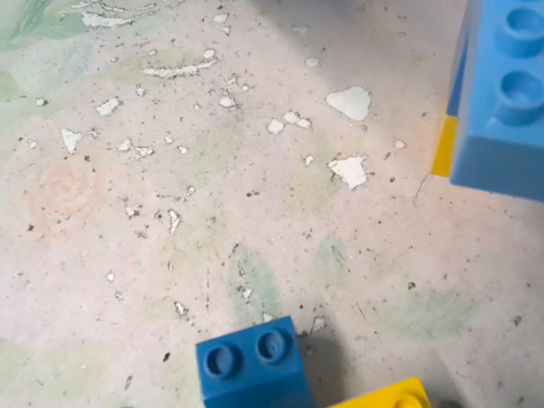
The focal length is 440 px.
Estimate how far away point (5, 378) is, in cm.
17.1
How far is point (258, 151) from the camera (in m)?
0.205
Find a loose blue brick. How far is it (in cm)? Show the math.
Position in the image: (255, 388)
Edge pixels: (204, 405), (305, 375)
Size in pixels = √((305 − 204)² + (405 − 375)²) = 105 px
Real size ≈ 3.1 cm
Depth = focal length × real size / size in pixels = 440 × 3.1 / 105 = 13.0 cm
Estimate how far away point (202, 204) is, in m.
0.196
